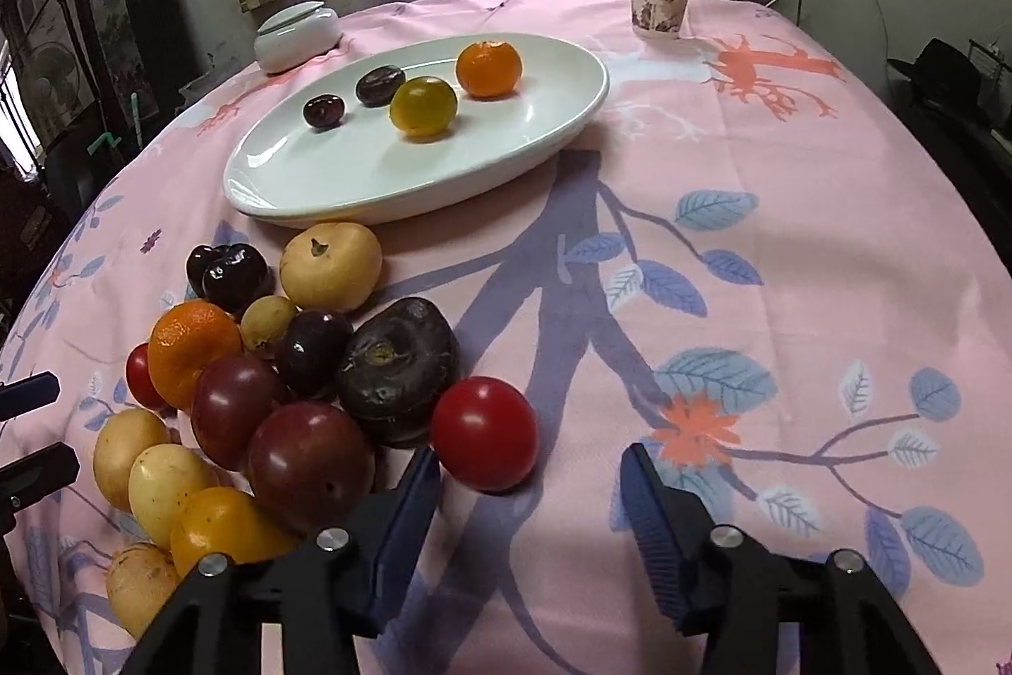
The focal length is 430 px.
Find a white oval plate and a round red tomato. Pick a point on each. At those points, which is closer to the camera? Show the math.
White oval plate: pixel (312, 195), depth ≈ 22.3 cm
Round red tomato: pixel (485, 433), depth ≈ 11.2 cm
Depths: 11.2 < 22.3
Answer: round red tomato
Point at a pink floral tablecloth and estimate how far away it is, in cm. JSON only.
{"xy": [785, 322], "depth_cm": 14.8}
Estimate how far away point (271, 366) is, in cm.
13.0
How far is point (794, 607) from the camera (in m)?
0.061
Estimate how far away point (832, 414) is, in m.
0.121
